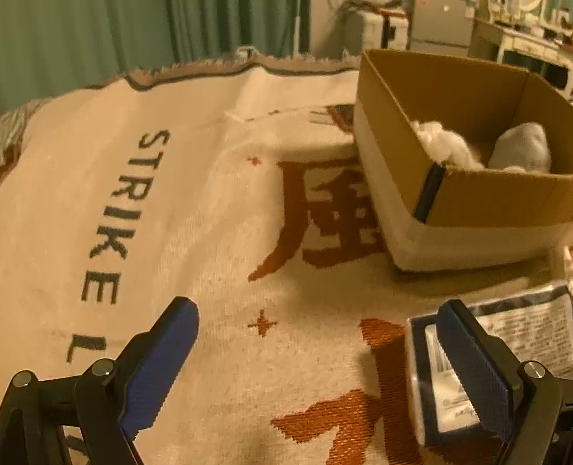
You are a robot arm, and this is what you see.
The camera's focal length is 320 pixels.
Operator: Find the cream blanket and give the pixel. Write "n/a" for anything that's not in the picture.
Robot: (137, 204)
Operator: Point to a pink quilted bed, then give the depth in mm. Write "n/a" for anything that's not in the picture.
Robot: n/a
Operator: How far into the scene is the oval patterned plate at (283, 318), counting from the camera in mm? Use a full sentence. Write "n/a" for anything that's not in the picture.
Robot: n/a
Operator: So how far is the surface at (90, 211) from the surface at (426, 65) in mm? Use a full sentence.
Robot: The distance from the surface at (90, 211) to the surface at (426, 65) is 367 mm.
